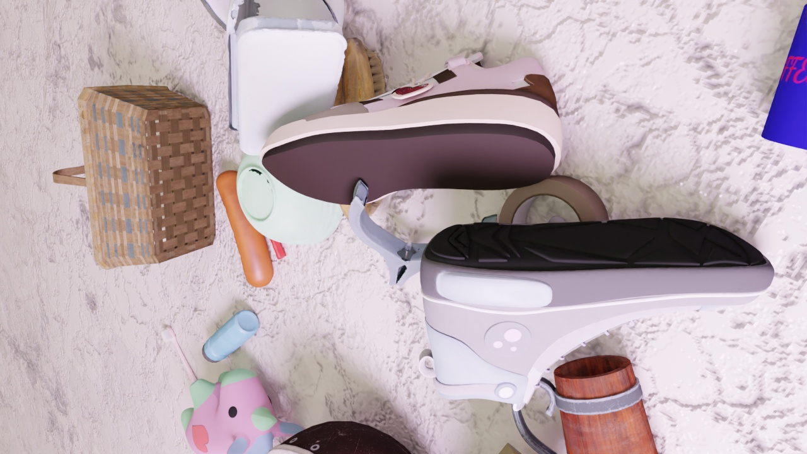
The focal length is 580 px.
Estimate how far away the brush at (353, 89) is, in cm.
62.7
